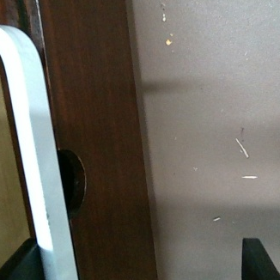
In the tool frame, the up-or-down offset from the tool line to the handle at (29, 151) is 5.3 cm up.
To be in line with the handle at (29, 151), the fingertips should slide 4.2 cm left.
